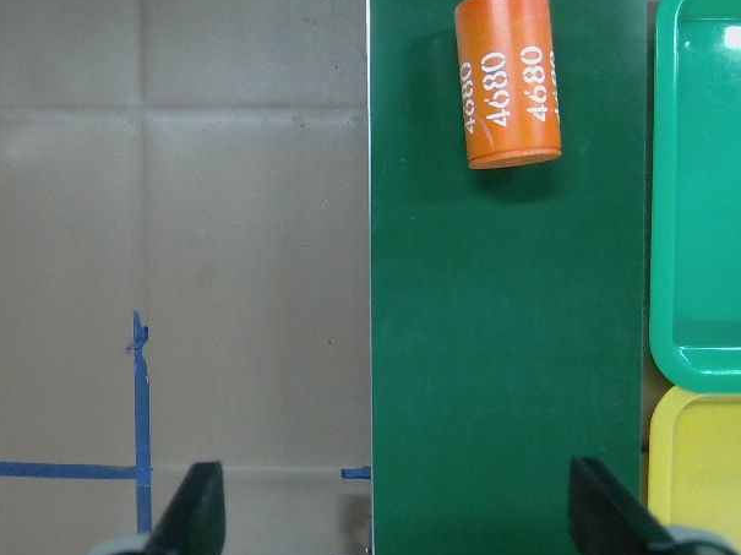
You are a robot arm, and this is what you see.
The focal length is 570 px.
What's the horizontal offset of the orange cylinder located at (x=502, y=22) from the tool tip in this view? Right: 2.4in
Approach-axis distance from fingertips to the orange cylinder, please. 4.9in
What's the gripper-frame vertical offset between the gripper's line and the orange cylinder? Up: 6.5in
